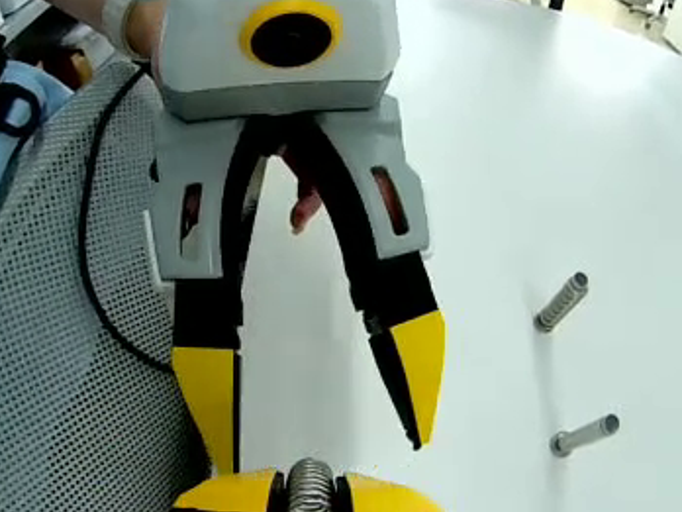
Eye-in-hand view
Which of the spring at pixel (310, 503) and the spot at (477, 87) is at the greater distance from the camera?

spot at (477, 87)

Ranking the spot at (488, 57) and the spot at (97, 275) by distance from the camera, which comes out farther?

spot at (488, 57)

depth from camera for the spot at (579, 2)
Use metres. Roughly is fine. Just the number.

2.67

